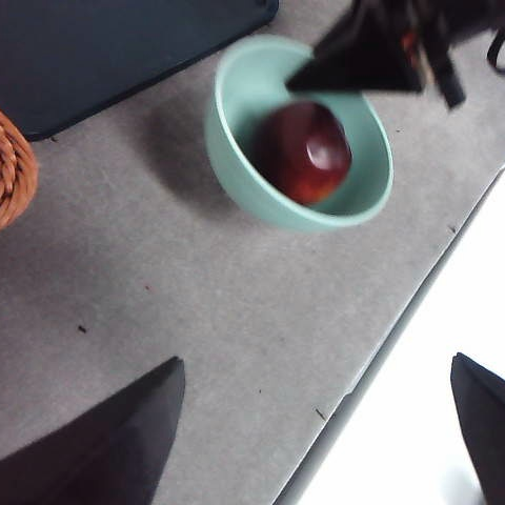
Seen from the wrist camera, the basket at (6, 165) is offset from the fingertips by 14.8 cm left.
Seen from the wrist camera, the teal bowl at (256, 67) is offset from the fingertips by 4.0 cm left.
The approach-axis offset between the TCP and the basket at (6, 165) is 12.1 cm.
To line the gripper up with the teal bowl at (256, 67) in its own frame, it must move 7.5 cm up.
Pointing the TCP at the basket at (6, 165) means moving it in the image up.
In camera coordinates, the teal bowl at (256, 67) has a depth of 29.8 cm.
